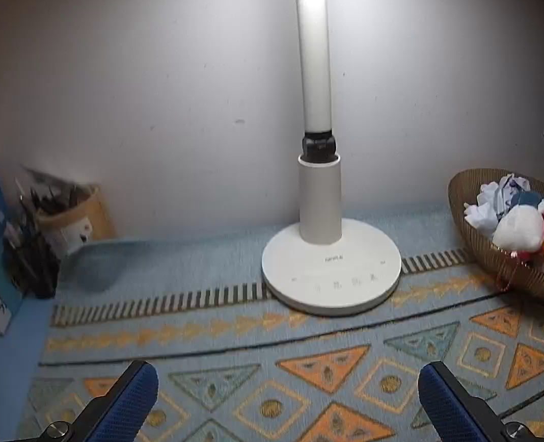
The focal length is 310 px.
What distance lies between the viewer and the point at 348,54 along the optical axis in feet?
1.001

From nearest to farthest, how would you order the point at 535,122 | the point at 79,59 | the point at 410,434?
the point at 410,434 < the point at 79,59 < the point at 535,122

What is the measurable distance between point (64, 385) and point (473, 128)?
1.904ft

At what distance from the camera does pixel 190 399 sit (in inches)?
8.76

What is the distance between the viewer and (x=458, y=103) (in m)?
0.341

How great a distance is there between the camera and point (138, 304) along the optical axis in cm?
32.1

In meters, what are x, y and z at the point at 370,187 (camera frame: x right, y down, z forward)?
(0.126, -0.045, 0.393)

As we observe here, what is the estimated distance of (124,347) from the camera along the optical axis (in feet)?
0.888

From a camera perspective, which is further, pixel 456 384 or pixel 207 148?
pixel 207 148

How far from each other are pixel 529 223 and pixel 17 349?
60.3 cm

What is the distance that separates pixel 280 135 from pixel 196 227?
6.07 inches

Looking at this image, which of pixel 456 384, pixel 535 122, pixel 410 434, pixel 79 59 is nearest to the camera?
pixel 456 384

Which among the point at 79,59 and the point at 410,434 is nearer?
the point at 410,434

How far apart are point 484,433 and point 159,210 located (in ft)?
1.256

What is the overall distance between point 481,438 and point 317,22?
317mm

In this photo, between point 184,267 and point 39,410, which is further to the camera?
point 184,267

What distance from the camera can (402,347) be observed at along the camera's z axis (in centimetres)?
24.6

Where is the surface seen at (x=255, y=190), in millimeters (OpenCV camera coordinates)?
(-19, -37, 382)

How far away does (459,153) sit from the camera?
1.240 feet

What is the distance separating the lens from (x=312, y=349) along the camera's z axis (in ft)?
0.839

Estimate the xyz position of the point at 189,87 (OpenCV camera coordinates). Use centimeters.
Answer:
(-8.8, -14.5, 30.9)

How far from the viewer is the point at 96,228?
30.3cm

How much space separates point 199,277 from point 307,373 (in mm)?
171
